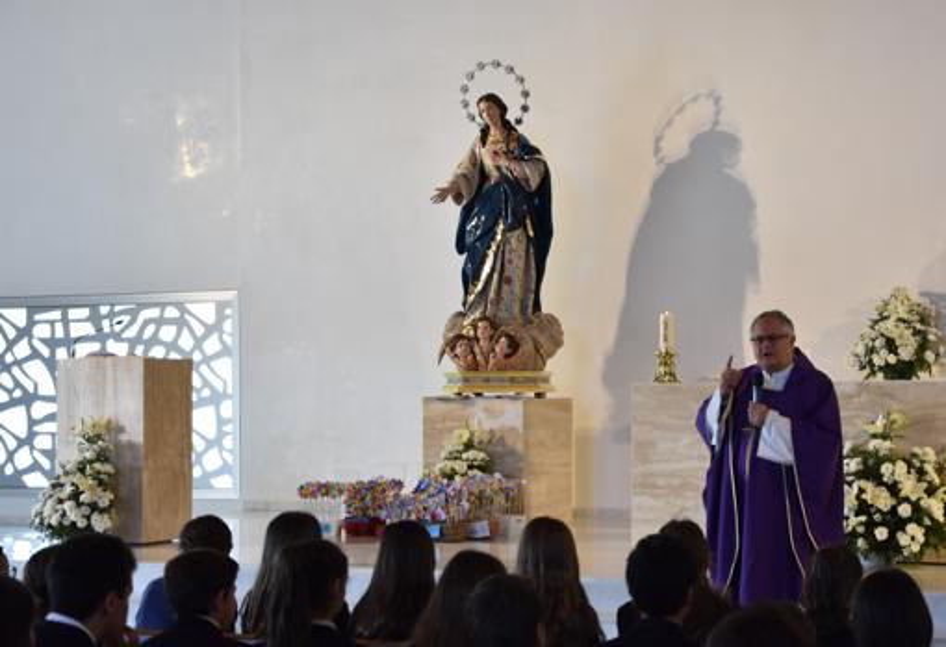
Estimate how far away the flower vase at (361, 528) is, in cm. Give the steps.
Edge pixels: (342, 527), (384, 526)
Physical size: about 28.4 cm
Size in pixels = sqrt((384 - 342)^2 + (527 - 526)^2) = 42 px
Focal length: about 1560 px
Distance from the camera = focal length * physical size / size in pixels = 1560 * 28.4 / 42 = 1054.9 cm
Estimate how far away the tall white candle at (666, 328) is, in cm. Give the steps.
Edge pixels: (667, 311), (667, 349)
Physical size: about 28.6 cm
Size in pixels = 349 - 311 = 38 px
Distance from the camera = focal length * physical size / size in pixels = 1560 * 28.6 / 38 = 1174.1 cm
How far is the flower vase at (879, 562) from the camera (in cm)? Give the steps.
Edge pixels: (863, 572), (895, 564)
Physical size: about 20.0 cm
Size in pixels = sqrt((895 - 863)^2 + (572 - 564)^2) = 33 px
Distance from the camera = focal length * physical size / size in pixels = 1560 * 20.0 / 33 = 945.5 cm
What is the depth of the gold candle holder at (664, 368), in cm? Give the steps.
Edge pixels: (666, 348), (666, 383)
Physical size: about 25.6 cm
Size in pixels = 383 - 348 = 35 px
Distance from the camera = focal length * physical size / size in pixels = 1560 * 25.6 / 35 = 1141.0 cm
